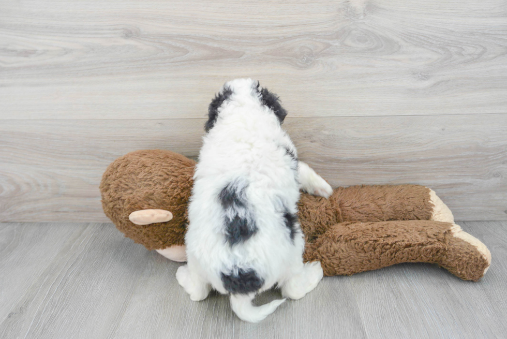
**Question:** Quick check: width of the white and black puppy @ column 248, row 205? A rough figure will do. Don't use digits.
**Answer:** one hundred seventy-seven millimetres

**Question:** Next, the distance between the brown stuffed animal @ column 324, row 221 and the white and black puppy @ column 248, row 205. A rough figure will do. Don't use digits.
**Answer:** one hundred seventy-four millimetres

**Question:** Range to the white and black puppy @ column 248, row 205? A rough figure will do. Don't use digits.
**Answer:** four hundred ninety-four millimetres

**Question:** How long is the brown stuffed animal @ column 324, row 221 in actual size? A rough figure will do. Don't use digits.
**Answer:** five hundred sixty millimetres

